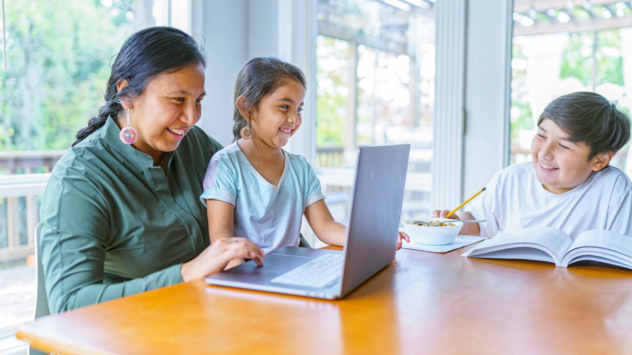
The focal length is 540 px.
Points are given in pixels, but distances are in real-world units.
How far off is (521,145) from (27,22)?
2.23 metres

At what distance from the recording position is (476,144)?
2.44 meters

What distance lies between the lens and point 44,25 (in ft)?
7.87

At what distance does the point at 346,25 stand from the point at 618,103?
1387mm

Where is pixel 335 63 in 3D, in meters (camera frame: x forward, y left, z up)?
(2.96, -0.11, 0.63)

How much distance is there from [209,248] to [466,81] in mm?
1749

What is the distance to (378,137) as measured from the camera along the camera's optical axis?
2.86 m

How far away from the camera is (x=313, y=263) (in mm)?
1140

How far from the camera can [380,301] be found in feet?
3.03

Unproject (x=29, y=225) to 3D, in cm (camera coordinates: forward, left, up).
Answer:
(245, 130, -22)

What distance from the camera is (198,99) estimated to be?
1.37 meters

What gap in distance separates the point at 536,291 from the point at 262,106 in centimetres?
87

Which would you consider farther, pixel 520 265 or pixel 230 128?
pixel 230 128

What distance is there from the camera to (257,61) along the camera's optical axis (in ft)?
5.15

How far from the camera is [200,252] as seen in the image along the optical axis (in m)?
1.44

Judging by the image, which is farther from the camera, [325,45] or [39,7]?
[325,45]

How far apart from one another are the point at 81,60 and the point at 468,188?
75.8 inches

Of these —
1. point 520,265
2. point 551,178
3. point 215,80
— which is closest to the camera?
point 520,265

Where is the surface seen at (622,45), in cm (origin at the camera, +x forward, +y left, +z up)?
(221, -126, 54)

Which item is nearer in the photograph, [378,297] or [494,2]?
[378,297]

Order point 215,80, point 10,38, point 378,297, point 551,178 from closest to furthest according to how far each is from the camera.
point 378,297, point 551,178, point 10,38, point 215,80

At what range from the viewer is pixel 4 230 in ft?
7.79

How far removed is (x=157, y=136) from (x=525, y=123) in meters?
1.70
